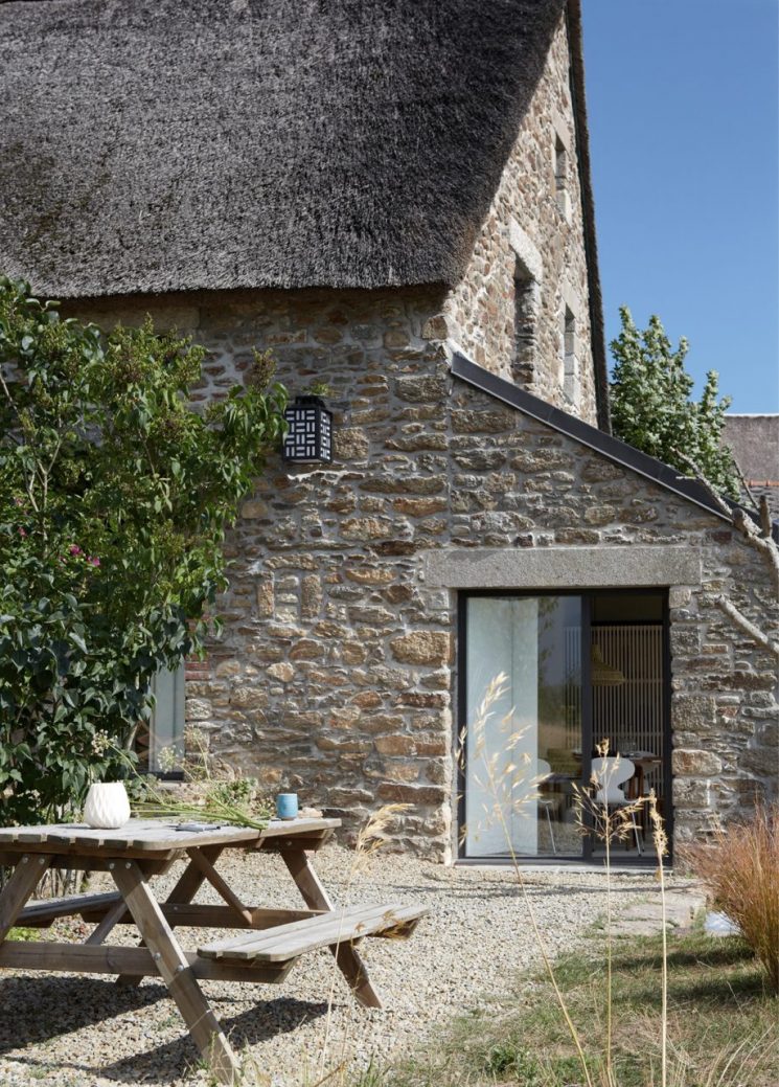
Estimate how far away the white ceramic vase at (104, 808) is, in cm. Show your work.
Opposite edges: (83, 808), (130, 808)
True span: about 15.0 cm
Span in pixels = 130 - 83 = 47 px
Focal length: about 1290 px
Depth = focal length * true span / span in pixels = 1290 * 15.0 / 47 = 411.7 cm
